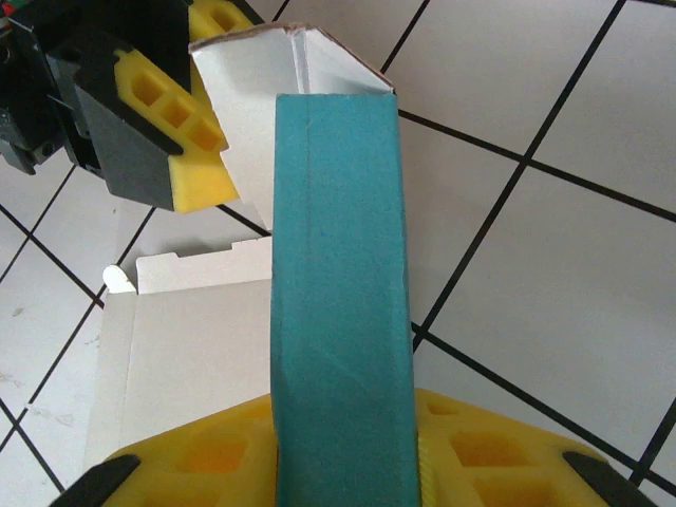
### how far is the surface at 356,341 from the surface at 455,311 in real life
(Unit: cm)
13.9 cm

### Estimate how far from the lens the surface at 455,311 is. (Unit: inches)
7.9 in

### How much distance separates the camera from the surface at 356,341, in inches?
2.9 in

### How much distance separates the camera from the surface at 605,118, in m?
0.199 m

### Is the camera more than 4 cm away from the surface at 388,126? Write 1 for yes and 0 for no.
1

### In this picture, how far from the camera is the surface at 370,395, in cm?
7.1 cm

